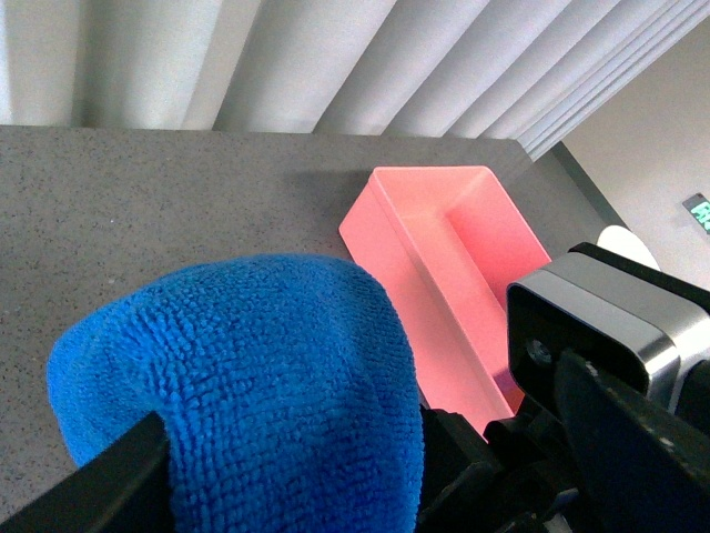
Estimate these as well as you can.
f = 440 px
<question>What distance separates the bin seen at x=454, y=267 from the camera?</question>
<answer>642 millimeters.</answer>
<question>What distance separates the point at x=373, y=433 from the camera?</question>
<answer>90 millimeters.</answer>
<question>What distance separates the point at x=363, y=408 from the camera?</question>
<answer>91 millimeters.</answer>
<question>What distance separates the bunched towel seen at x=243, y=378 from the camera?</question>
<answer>82 millimeters.</answer>
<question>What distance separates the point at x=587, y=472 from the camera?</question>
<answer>90 millimeters.</answer>
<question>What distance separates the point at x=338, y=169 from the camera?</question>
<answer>630 millimeters.</answer>
